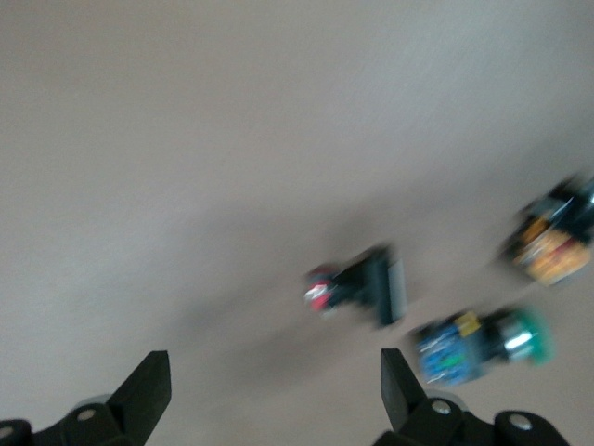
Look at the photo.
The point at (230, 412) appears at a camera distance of 29.7 centimeters.
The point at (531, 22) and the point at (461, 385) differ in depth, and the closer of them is the point at (531, 22).
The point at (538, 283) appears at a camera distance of 25.5 centimeters.
